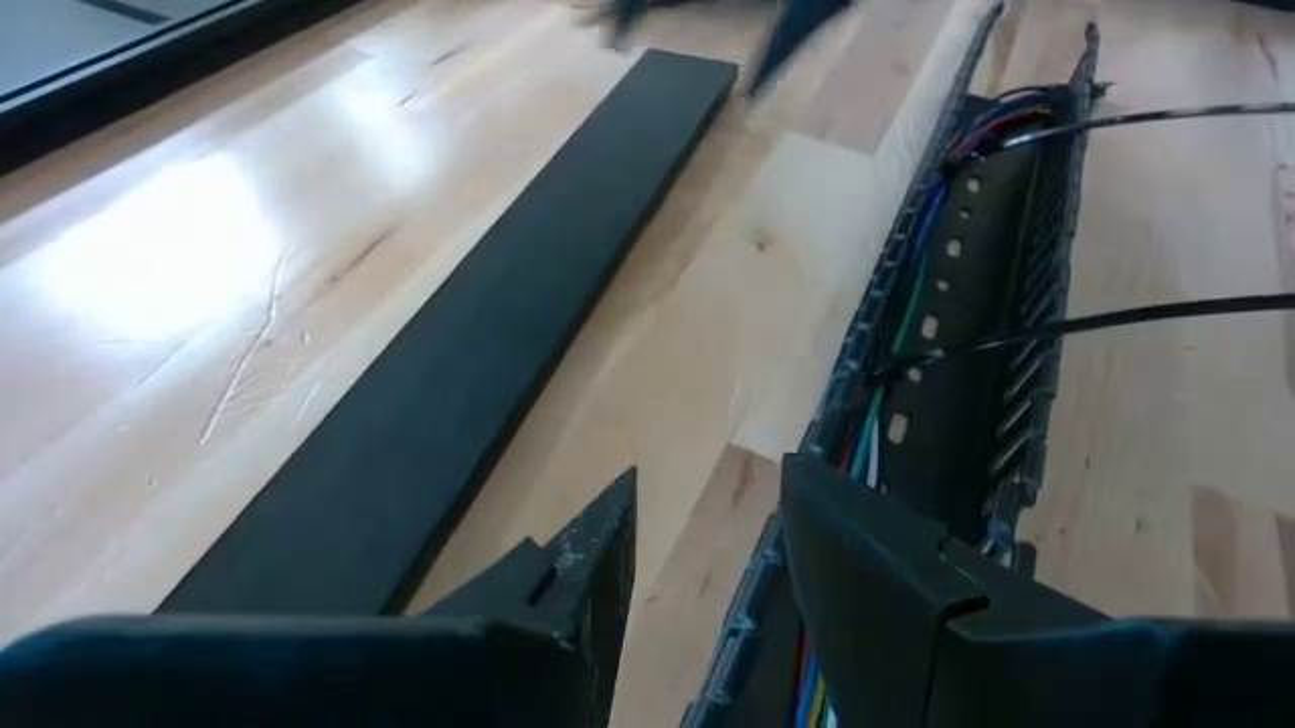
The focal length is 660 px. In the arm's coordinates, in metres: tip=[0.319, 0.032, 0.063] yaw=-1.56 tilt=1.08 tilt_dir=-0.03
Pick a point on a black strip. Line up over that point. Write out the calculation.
Black strip: pixel (326, 553)
Where the gripper would land: (676, 640)
Error right in the picture ≈ -0.092 m
Error up in the picture ≈ 0.020 m
Picture right, in the arm's axes = (cos(yaw), sin(yaw)) = (cos(-1.56), sin(-1.56)) = (0.011, -1.000)
Picture up, in the arm's axes = (-sin(yaw), cos(yaw)) = (1.000, 0.011)
Move = error right × picture right + error up × picture up = -0.092 × (0.011, -1.000) + 0.020 × (1.000, 0.011) = (0.019, 0.092) m
Goal = tip + move = (0.319, 0.032) + (0.019, 0.092) = (0.338, 0.124) m
Distance to move = √(0.019² + 0.092²) = 0.094 m
Lined up to begin with (within 0.02 m)? 0.094 ≥ 0.02, so no
